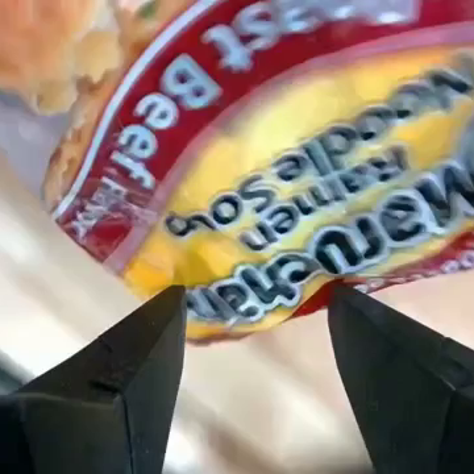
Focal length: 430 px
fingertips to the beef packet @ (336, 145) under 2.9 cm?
nope
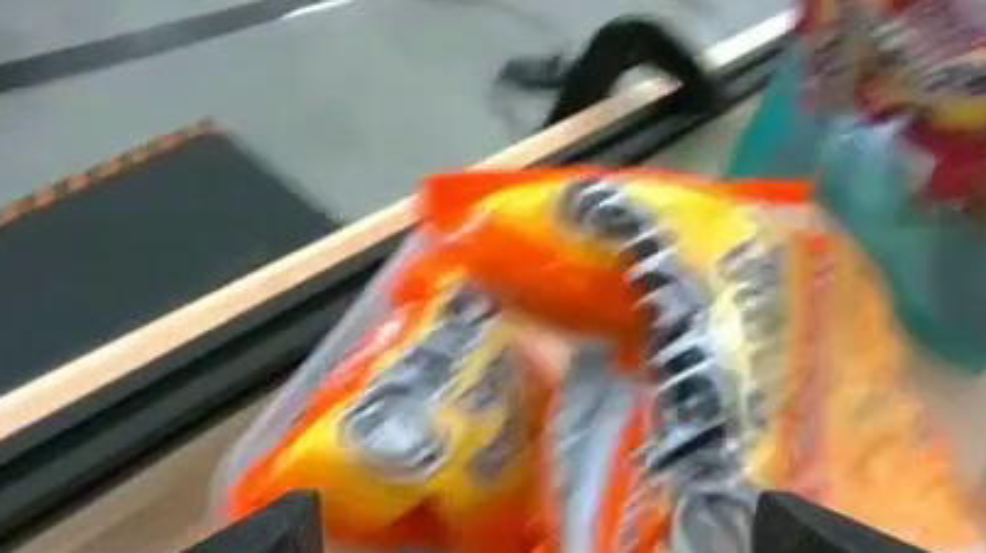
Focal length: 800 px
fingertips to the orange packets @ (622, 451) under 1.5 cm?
nope
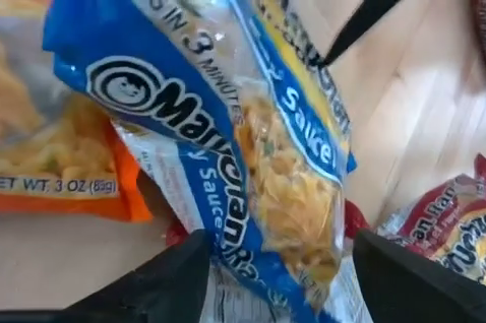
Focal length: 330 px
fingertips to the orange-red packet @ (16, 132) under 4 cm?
nope
